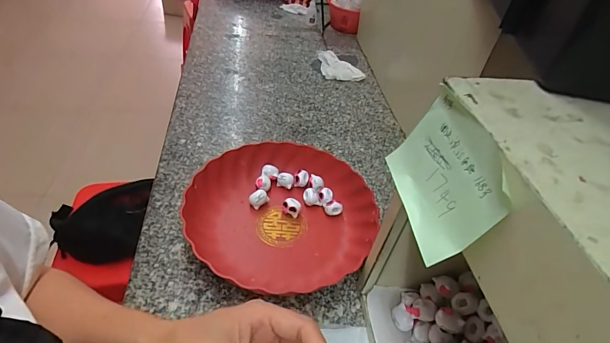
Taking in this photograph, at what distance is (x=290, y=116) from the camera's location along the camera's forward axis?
695 mm

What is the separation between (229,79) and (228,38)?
244 millimetres

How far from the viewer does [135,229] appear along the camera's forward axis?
70.4cm

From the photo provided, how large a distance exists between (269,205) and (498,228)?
0.358m

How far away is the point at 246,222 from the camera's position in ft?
1.573

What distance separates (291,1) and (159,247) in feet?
3.454

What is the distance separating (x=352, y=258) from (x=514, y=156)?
0.961 feet

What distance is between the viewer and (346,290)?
42.0cm

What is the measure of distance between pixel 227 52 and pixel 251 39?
110 mm

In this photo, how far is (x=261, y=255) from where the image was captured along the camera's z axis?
44.2cm

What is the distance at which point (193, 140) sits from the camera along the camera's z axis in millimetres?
605

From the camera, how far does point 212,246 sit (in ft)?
1.442

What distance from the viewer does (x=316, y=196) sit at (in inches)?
20.01

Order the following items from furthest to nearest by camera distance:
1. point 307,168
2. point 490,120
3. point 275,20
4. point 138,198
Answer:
point 275,20 > point 138,198 > point 307,168 > point 490,120

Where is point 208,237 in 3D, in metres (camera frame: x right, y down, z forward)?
(-0.123, 0.084, 0.446)

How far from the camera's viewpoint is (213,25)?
1.004 m

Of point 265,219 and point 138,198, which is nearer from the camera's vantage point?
point 265,219

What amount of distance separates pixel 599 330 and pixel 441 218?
0.092 meters

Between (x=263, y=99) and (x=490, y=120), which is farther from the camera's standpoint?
(x=263, y=99)

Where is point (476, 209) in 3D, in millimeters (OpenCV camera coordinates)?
(95, 21, 193)

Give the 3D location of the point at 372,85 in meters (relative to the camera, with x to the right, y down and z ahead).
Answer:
(0.159, -0.202, 0.825)

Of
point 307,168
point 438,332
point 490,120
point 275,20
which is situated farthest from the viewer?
point 275,20

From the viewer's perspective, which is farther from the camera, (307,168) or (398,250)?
(307,168)
